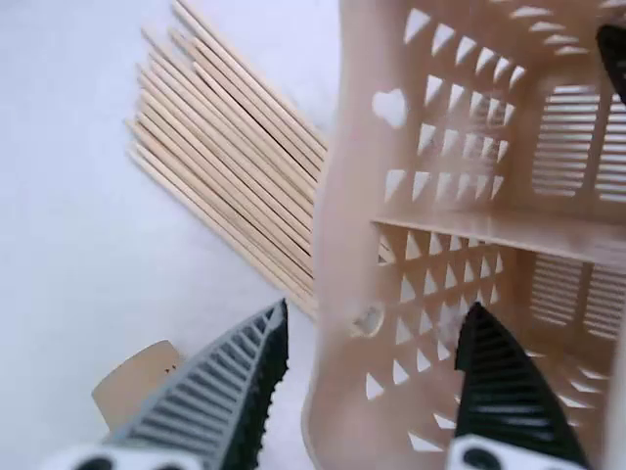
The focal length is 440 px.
Input: Tell me how far it is between the point at x=111, y=246 and the point at x=271, y=41. Answer in m.
Output: About 0.172 metres.
Input: How far is the point at x=522, y=315 located from the point at x=210, y=152, in m?
Output: About 0.208 metres.
Input: The point at x=271, y=41 — depth, in m?
Output: About 0.266 metres.
Input: please estimate depth for the point at x=50, y=98
Answer in m.
Output: About 0.305 metres.
